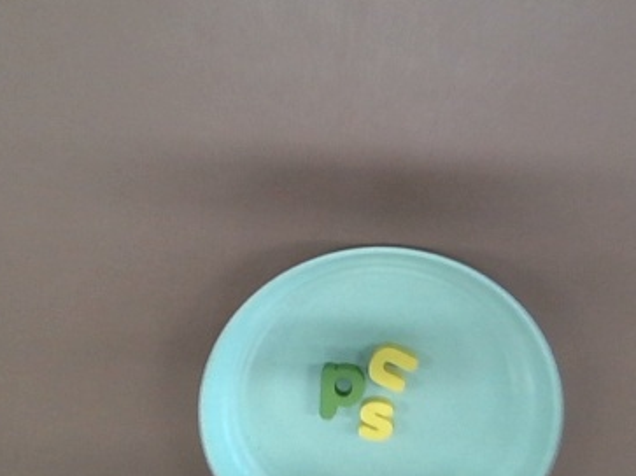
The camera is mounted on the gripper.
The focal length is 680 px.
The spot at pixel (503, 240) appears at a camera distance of 0.365 metres.
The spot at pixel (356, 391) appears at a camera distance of 0.382 metres.
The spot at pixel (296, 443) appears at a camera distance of 0.400 metres.
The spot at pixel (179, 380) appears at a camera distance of 0.402 metres.
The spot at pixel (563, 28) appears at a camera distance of 0.338 metres.
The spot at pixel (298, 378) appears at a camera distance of 0.390 metres.
